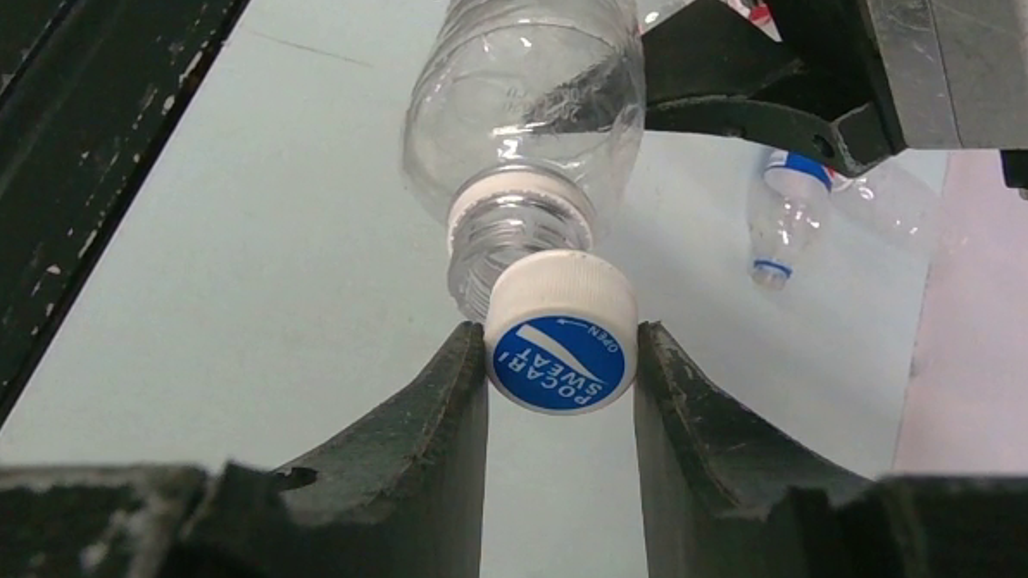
- To crop the white cap at x=561, y=330 out of the photo while keeping the bottle at x=525, y=114, which edge should you trim from: top or bottom?
- Bottom.
- Would it be wrong to call the white cap at x=561, y=330 the larger one compared with the bottle at x=525, y=114?
- Yes.
- If the bottle at x=525, y=114 and the white cap at x=561, y=330 were moved into a crowded drawer, which would need the smaller clear patch, the bottle at x=525, y=114 or the white cap at x=561, y=330?
- The white cap.
